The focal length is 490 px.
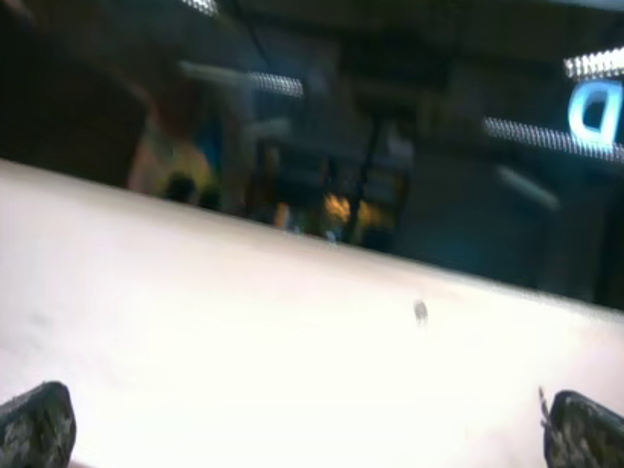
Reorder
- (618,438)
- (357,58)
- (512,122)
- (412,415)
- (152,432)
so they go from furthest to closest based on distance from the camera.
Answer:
(357,58) → (512,122) → (152,432) → (412,415) → (618,438)

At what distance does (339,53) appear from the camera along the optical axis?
1594 mm

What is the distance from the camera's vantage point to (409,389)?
24.87 inches

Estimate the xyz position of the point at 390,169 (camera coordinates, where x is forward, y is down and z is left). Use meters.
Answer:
(1.526, -0.200, -0.245)

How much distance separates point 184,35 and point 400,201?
2.964 ft

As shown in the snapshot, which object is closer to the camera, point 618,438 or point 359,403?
point 618,438

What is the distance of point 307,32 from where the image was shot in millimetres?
1604

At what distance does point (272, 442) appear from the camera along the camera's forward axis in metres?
0.649

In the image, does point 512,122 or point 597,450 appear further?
point 512,122

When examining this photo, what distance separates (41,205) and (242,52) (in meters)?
1.035

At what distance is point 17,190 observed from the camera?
78.0 cm

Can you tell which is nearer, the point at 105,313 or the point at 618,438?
the point at 618,438

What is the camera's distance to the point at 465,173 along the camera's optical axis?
4.807 feet

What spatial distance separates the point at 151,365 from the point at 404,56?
1.253 metres

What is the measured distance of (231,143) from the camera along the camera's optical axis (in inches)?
61.54

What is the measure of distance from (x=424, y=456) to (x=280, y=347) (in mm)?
229

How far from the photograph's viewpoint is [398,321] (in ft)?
2.126

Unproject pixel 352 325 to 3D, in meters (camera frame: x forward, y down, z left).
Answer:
(0.657, 0.122, -0.055)

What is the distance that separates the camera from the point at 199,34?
5.352 feet

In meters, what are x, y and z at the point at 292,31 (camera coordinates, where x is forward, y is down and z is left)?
(1.608, -0.665, 0.064)

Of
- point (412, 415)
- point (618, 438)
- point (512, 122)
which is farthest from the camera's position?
point (512, 122)

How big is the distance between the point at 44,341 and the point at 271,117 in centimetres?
106.5

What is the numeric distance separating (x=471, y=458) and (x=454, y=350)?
0.430 ft
